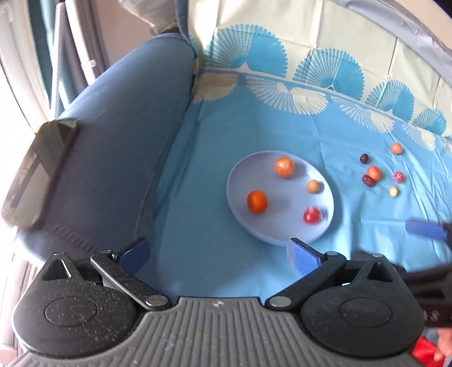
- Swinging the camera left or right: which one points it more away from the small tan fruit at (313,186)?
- left
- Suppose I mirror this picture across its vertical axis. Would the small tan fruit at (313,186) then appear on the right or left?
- left
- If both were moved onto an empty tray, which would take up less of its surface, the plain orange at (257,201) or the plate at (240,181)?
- the plain orange
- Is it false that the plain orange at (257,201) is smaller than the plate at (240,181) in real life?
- no
